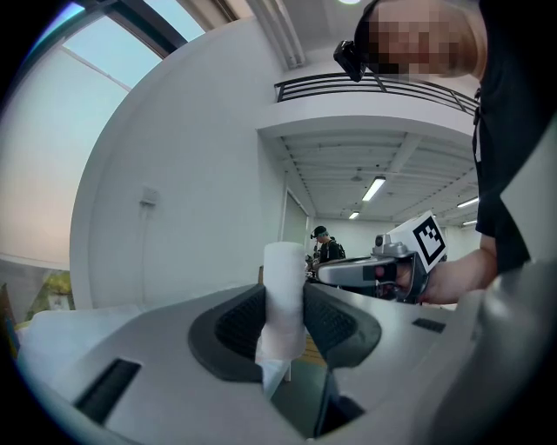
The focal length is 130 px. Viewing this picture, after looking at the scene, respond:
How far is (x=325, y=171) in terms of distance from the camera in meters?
2.60

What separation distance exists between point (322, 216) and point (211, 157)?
16.812ft

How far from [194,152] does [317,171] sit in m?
2.43

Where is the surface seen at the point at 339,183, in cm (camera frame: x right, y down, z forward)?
(145.1, -90.7, 296.5)

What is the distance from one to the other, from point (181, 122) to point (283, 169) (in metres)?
1.96

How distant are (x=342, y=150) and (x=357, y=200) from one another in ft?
7.44

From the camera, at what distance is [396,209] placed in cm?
358.5

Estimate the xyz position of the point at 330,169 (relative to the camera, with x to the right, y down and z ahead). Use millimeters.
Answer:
(1028, -1051, 2493)

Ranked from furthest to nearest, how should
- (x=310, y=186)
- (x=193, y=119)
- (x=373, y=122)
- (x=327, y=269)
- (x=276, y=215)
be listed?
(x=310, y=186) > (x=276, y=215) > (x=373, y=122) > (x=193, y=119) > (x=327, y=269)

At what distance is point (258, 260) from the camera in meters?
1.68

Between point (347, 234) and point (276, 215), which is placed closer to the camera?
point (276, 215)

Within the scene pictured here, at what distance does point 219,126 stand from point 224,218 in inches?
31.68

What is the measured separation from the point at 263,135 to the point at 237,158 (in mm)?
653

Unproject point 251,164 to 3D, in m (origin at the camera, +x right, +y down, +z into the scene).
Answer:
(-0.323, -0.651, 1.426)

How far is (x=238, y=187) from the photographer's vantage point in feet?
4.11

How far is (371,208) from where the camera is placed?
394.9 centimetres

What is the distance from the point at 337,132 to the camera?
1566mm

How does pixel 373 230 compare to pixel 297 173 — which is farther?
pixel 373 230

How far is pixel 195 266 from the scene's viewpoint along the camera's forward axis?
32.19 inches

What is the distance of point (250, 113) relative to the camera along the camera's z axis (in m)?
1.27

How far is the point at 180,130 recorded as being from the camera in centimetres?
62.1

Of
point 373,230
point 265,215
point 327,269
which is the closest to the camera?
point 327,269

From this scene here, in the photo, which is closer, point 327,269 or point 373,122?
point 327,269
